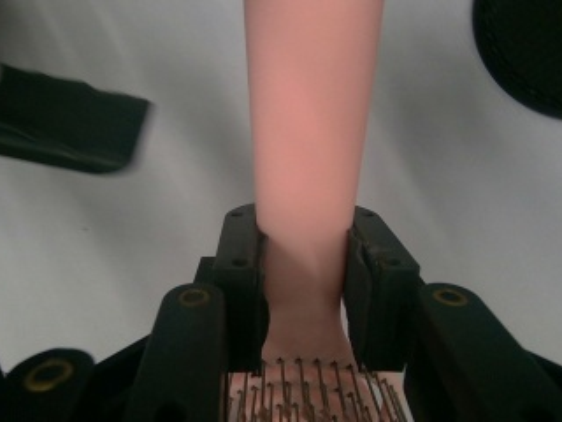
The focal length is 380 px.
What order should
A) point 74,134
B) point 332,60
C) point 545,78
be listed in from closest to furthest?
1. point 332,60
2. point 74,134
3. point 545,78

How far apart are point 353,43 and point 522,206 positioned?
11.3 cm

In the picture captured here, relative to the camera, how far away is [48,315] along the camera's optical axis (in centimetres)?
15.8

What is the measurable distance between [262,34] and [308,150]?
2.1 centimetres

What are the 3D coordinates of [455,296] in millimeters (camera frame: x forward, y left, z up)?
(68, -31, -15)

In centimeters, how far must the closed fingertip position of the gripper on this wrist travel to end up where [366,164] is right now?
5.3

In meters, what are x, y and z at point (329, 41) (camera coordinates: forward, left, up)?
(0.061, -0.008, 0.027)

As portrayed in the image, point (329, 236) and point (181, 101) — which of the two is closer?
point (329, 236)

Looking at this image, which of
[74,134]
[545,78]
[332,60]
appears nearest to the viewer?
[332,60]

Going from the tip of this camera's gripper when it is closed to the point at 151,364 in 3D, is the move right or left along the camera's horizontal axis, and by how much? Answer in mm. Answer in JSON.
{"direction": "left", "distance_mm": 22}

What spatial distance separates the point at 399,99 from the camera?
0.485 ft

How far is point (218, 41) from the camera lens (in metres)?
0.15

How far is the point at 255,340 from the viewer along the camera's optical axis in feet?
0.23

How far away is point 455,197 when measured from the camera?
0.477ft

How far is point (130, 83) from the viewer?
0.16 metres

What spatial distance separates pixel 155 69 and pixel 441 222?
13.0 cm

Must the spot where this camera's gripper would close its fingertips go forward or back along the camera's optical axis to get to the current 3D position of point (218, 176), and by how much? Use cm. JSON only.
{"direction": "forward", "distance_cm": 4.1}

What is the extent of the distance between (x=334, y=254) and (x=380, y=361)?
0.02 meters

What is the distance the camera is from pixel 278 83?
0.07 metres

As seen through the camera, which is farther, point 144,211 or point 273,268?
point 144,211

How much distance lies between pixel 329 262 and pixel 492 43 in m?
0.11

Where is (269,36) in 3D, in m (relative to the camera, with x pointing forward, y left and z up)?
(0.063, 0.002, 0.029)

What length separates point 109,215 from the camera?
0.515ft

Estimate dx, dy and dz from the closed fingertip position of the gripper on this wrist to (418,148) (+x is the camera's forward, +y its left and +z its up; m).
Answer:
(0.034, -0.048, 0.032)

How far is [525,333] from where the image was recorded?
0.14 m

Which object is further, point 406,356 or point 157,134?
point 157,134
